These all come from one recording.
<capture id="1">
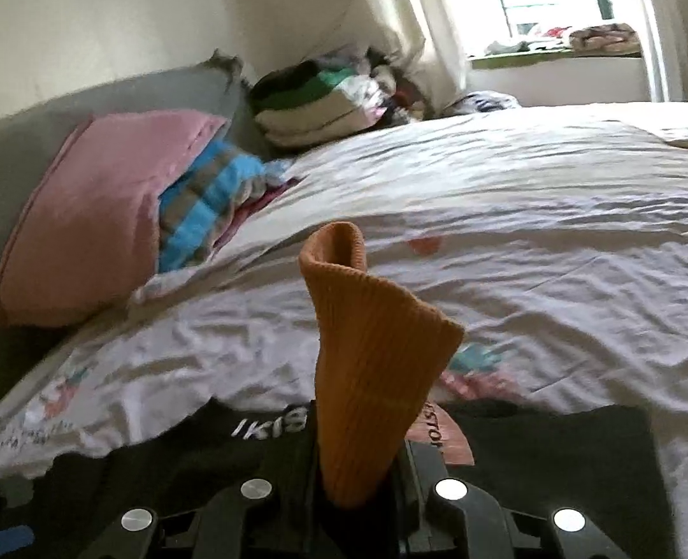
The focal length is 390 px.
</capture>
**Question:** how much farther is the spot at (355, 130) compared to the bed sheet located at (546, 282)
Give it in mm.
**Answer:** 1261 mm

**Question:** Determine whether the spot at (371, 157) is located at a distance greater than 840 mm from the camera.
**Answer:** Yes

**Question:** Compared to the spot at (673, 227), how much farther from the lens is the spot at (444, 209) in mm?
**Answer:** 242 mm

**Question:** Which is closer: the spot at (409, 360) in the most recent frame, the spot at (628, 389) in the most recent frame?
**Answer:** The spot at (409, 360) in the most recent frame

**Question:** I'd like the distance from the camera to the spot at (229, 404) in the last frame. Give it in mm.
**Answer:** 358 mm

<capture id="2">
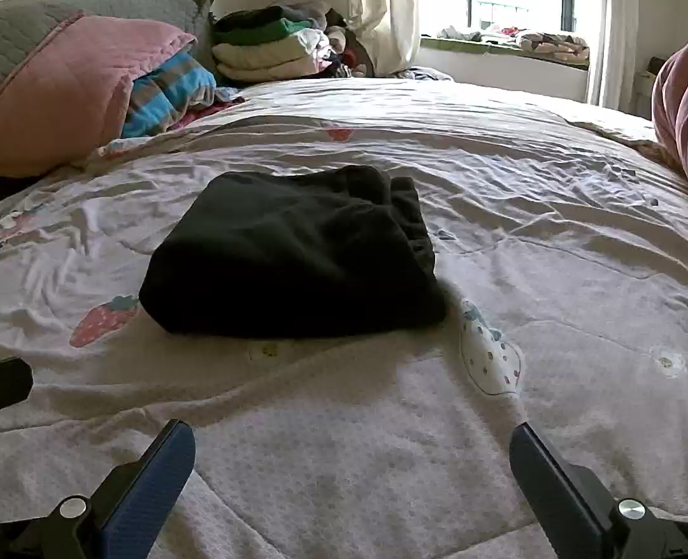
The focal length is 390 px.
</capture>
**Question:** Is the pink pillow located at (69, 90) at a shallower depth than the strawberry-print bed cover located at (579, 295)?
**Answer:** No

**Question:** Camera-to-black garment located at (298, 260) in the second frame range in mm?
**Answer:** 238 mm

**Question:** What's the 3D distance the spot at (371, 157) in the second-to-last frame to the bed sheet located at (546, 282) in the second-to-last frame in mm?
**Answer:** 874 mm

